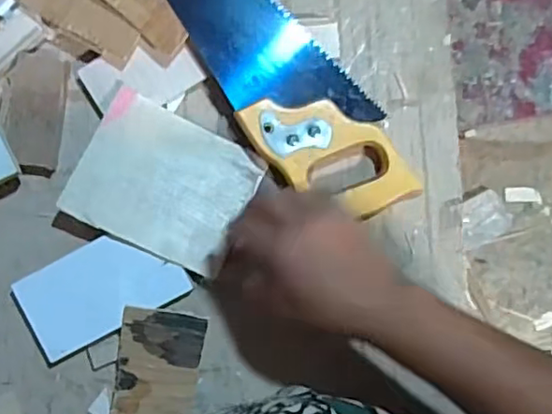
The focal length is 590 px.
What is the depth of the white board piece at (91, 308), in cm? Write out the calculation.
Endpoints: (37, 346), (183, 269)
True span: about 14.8 cm
Apparent span = sqrt((183 - 37)^2 + (346 - 269)^2) = 165 px
Distance = focal length * true span / apparent span = 590 * 14.8 / 165 = 52.9 cm
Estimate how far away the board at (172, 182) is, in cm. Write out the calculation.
Endpoints: (86, 146), (233, 220)
True span: about 14.4 cm
Apparent span = sqrt((233 - 86)^2 + (220 - 146)^2) = 165 px
Distance = focal length * true span / apparent span = 590 * 14.4 / 165 = 51.5 cm
